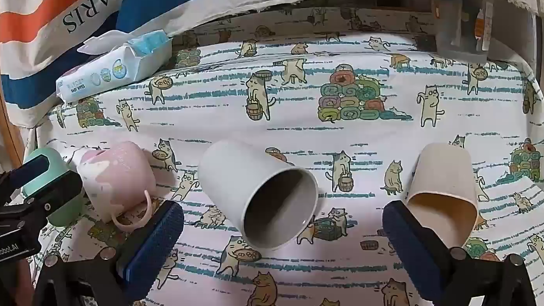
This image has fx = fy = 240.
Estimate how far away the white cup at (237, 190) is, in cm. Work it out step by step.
Actual size ≈ 12.7 cm
Opposite edges: (198, 173), (309, 221)
Size in pixels = √((309 − 198)² + (221 − 173)²) = 121 px
Depth = focal length × actual size / size in pixels = 240 × 12.7 / 121 = 25.2 cm
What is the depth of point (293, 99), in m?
0.257
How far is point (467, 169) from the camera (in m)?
0.179
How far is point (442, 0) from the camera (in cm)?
20.1
